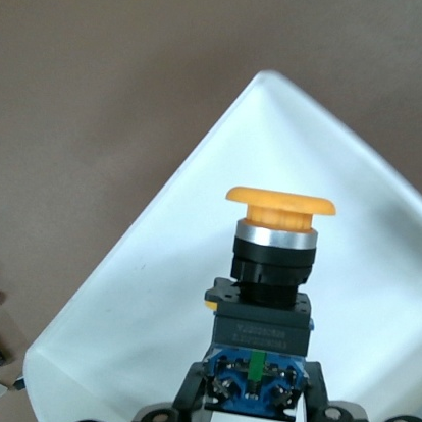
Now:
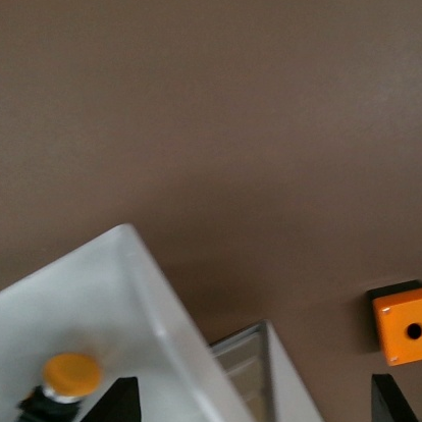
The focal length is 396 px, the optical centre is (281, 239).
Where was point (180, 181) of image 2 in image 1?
hidden
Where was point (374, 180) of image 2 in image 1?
out of view
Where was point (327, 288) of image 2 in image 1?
out of view
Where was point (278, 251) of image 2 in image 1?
[396, 135]
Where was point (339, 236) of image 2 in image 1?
out of view
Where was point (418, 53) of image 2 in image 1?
out of view
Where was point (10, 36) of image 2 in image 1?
[67, 9]
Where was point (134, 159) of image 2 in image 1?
[218, 89]
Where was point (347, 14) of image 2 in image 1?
out of view
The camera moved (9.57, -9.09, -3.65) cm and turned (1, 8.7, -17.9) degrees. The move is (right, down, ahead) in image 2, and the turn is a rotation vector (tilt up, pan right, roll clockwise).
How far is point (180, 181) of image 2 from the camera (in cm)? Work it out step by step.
In image 1: hidden, so can't triangulate
Depth ≈ 48.5 cm
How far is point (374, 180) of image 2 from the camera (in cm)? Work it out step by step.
In image 1: out of view, so can't triangulate
Depth ≈ 49.3 cm
